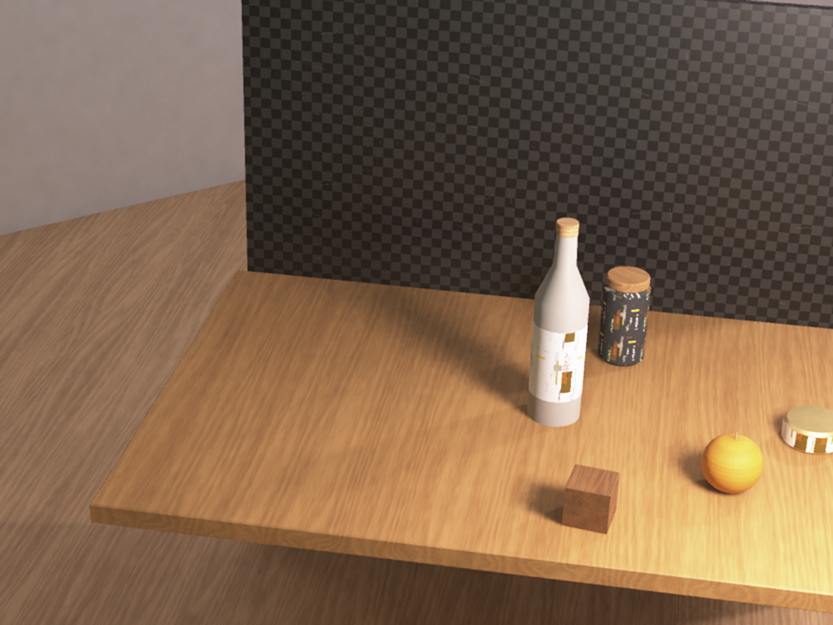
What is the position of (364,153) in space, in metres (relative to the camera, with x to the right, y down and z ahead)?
(-0.088, -0.267, 2.680)

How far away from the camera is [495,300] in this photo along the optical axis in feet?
8.612

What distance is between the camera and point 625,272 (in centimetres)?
240.8

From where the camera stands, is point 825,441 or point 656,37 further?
point 656,37

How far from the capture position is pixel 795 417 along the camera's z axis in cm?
224.6

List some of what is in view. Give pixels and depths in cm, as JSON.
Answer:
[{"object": "jar", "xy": [624, 316], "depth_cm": 239.1}, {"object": "bottle", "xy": [559, 335], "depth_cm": 220.6}]

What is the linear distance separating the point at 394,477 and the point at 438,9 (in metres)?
0.815

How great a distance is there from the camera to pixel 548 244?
2698 millimetres

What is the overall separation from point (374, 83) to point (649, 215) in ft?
1.652

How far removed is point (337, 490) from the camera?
6.927 ft

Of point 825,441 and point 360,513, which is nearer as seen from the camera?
point 360,513

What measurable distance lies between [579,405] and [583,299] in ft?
0.567

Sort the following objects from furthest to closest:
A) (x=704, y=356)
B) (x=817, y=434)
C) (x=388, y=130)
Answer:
(x=388, y=130) → (x=704, y=356) → (x=817, y=434)

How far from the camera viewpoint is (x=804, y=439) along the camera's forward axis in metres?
2.215

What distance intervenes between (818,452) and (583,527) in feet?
1.296

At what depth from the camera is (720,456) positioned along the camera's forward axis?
2.097 meters

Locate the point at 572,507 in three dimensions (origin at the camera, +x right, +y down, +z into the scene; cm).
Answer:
(19.9, 24.9, 203.6)

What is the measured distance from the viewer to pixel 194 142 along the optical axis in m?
4.502
